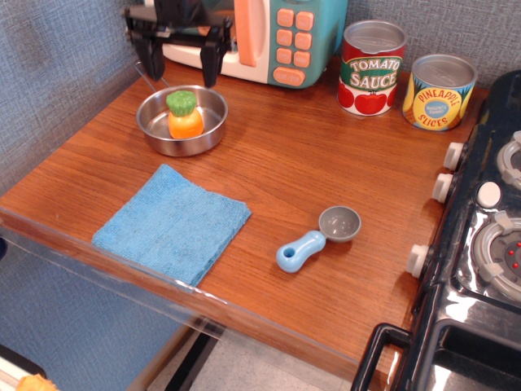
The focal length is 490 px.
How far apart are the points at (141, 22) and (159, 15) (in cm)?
3.3
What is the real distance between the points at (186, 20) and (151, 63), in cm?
6.1
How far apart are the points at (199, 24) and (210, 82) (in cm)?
5.8
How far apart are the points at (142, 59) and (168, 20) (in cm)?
5.3
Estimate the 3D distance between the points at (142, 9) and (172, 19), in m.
0.038
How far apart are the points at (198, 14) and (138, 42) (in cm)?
6.1
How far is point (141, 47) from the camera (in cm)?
45.4
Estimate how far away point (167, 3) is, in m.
0.418
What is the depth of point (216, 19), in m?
0.433
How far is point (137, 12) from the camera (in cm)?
44.2
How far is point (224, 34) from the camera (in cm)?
43.9
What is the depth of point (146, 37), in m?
0.448
